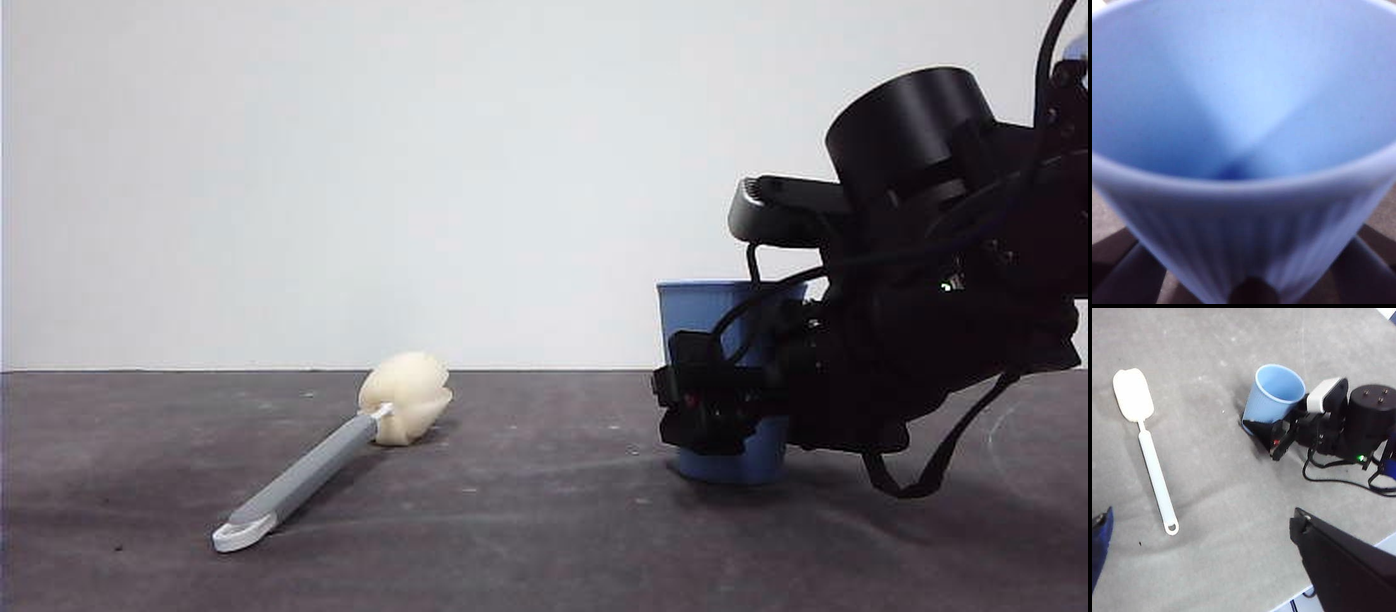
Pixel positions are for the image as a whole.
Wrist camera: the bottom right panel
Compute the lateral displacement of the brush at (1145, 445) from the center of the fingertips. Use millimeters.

The side offset from the fingertips to the brush at (1145, 445) works out to 90 millimeters left.

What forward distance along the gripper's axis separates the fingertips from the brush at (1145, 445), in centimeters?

Measured along the approach axis, the fingertips are short of the brush at (1145, 445) by 30.7 centimeters.

